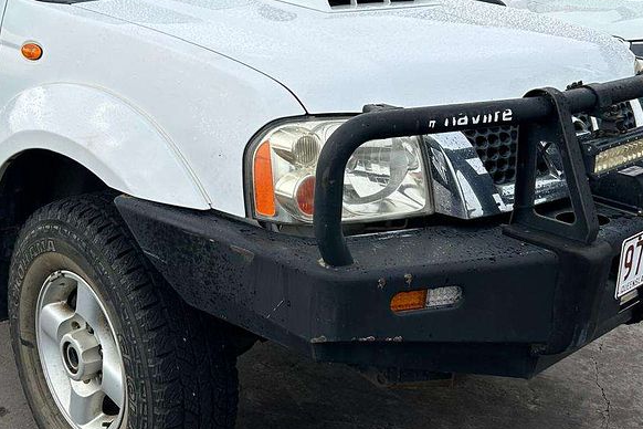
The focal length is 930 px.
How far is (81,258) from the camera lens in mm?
2456

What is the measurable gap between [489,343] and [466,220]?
0.29 meters

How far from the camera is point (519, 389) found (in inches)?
143

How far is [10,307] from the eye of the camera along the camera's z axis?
9.31 ft

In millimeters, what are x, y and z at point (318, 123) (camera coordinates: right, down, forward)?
(-7, -212, 2163)

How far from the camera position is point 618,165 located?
7.88 feet

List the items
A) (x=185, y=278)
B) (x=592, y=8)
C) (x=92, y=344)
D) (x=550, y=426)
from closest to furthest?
(x=185, y=278)
(x=92, y=344)
(x=550, y=426)
(x=592, y=8)

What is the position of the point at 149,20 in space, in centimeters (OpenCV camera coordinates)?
(-48, -54, 254)

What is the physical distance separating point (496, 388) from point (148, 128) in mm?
1891

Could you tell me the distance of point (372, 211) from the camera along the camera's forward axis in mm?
2237

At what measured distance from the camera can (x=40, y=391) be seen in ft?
9.26

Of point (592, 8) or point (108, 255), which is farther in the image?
point (592, 8)

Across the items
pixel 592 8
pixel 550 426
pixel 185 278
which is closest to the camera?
pixel 185 278

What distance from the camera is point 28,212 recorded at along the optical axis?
297 cm

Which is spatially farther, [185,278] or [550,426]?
[550,426]

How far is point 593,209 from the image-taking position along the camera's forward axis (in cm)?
221

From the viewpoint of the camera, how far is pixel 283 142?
2159mm

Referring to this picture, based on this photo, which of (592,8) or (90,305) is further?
(592,8)

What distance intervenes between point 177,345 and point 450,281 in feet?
2.32

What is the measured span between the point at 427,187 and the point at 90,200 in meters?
0.93

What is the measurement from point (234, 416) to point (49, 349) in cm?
67

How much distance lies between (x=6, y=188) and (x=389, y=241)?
1325 mm

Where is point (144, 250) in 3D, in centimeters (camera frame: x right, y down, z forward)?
(-44, 9, 229)
